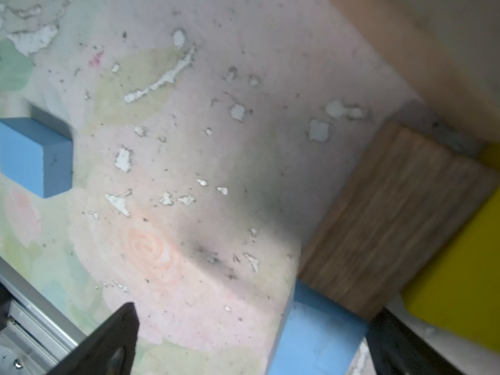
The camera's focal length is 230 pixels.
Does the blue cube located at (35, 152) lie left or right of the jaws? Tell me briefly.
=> Left, that's it.
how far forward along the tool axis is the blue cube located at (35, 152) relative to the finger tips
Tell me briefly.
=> 1.5 inches from the fingertips.
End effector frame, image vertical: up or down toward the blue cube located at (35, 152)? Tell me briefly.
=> Up in the wrist-cam view.
